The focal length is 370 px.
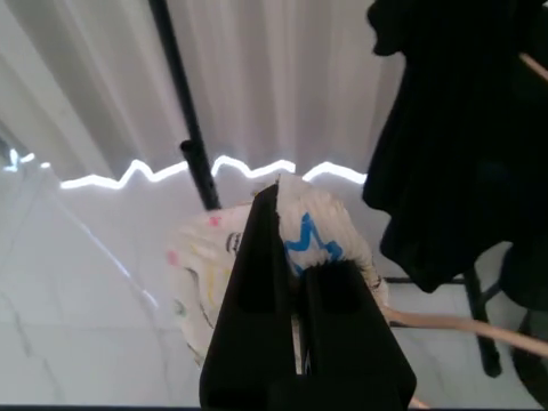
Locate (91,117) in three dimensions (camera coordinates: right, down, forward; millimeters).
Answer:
(-665, -323, 1316)

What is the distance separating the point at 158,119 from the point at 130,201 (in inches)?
13.26

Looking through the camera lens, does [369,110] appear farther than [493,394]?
Yes

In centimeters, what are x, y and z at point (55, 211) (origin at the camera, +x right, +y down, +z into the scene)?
(-85.9, 2.5, 140.5)

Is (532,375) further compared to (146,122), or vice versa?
(146,122)

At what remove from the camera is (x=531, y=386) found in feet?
3.424

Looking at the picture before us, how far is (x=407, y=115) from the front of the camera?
0.665m

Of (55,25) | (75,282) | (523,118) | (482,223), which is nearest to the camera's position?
(523,118)

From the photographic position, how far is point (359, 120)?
1.392 meters

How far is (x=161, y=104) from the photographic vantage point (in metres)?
1.295

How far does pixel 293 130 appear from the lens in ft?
4.647

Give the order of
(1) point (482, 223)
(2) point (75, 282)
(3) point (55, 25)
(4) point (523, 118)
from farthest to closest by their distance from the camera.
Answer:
(2) point (75, 282), (3) point (55, 25), (1) point (482, 223), (4) point (523, 118)

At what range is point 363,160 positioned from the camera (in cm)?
149.6

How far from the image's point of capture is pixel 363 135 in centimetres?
146.1

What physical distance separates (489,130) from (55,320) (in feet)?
4.350

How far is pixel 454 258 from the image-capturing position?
736mm

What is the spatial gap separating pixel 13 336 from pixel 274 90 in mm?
1196

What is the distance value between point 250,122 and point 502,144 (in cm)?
96.5

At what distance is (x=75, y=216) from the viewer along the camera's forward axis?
1396 mm

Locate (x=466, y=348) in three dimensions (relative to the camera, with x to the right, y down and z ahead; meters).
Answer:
(0.568, 0.426, 1.135)

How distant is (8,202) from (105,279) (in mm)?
569

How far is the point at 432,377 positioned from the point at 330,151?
85.4 centimetres

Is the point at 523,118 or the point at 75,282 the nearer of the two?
the point at 523,118
